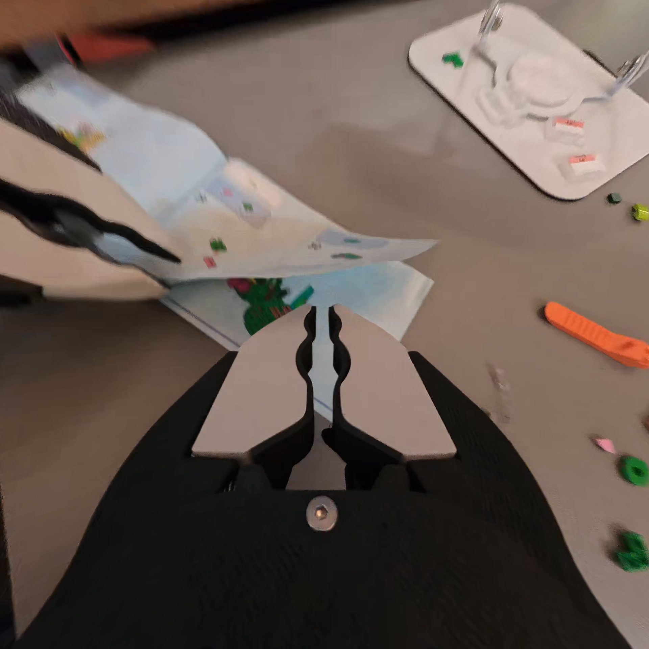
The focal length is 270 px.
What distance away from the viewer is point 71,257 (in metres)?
0.134

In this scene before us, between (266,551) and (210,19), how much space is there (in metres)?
0.432

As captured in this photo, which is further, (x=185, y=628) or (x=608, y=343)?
(x=608, y=343)

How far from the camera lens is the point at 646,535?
0.527ft

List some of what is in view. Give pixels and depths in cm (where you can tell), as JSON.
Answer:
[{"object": "green ring", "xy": [634, 470]}, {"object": "orange brick separator", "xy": [597, 337], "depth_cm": 19.1}, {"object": "white tray", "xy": [439, 80], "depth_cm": 26.2}]

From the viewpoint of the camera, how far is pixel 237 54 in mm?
267

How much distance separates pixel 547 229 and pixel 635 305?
8.4cm

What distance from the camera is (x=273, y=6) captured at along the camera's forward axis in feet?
0.951

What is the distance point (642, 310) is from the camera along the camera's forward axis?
0.672 ft

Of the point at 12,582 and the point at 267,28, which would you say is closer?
the point at 12,582

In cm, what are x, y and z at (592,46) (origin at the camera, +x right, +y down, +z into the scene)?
(28.9, -30.0, 29.4)

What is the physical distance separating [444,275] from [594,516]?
0.569ft

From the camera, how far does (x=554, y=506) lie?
0.164 meters

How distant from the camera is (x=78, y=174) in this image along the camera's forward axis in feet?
0.455

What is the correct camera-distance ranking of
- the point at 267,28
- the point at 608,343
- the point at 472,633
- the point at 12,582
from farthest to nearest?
the point at 267,28
the point at 608,343
the point at 12,582
the point at 472,633

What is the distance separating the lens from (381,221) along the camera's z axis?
0.219 metres

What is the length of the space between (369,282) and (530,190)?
169mm

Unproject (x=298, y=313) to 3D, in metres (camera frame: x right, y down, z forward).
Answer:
(-0.011, -0.005, 0.117)
